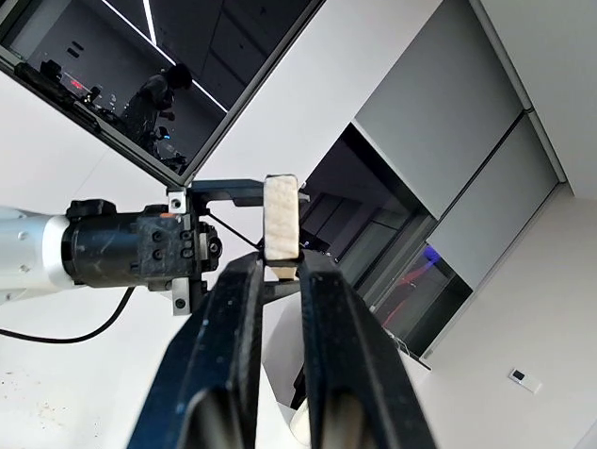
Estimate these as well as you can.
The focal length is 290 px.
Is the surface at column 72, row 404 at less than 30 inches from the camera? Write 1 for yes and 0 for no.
1

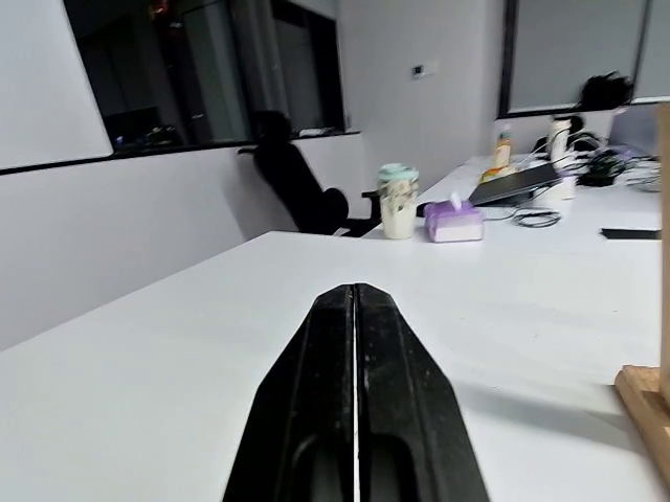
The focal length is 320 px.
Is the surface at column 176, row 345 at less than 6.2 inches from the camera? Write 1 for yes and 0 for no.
0

